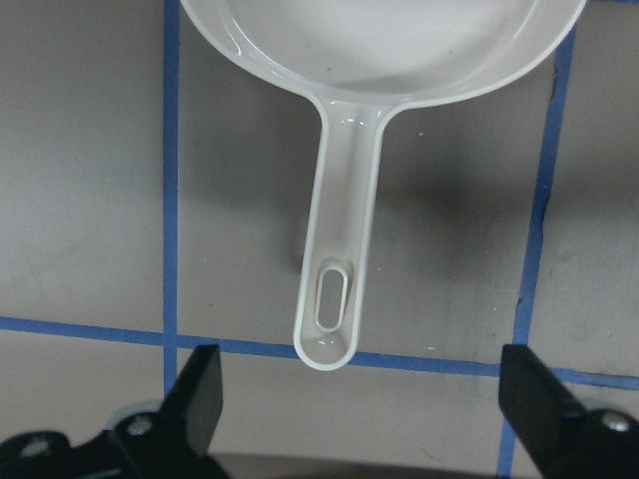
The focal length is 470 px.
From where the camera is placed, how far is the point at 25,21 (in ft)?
0.968

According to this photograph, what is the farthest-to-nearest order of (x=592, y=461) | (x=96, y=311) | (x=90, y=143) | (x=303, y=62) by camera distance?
(x=96, y=311) > (x=90, y=143) > (x=303, y=62) > (x=592, y=461)

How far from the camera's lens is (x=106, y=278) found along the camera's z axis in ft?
1.058

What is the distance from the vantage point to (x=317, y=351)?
0.221m

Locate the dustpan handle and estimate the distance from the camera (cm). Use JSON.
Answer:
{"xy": [335, 258], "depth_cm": 23.8}

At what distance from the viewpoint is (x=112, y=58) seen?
11.63 inches

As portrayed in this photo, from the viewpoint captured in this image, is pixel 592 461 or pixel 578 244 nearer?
pixel 592 461

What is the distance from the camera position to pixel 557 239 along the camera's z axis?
0.970 feet

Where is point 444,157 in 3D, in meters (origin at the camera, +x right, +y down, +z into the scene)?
(0.073, -0.051, 0.291)

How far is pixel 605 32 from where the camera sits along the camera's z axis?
27.3 centimetres

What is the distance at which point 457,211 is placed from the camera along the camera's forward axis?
297 mm

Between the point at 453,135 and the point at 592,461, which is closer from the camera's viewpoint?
the point at 592,461

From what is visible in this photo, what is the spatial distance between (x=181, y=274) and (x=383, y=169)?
0.504ft

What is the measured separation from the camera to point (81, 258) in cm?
32.1

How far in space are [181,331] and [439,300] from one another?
179 millimetres

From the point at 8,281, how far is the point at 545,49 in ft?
1.231

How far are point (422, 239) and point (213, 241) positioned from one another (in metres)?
0.138

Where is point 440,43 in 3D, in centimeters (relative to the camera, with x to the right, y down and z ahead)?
(6.7, -11.6, 27.6)
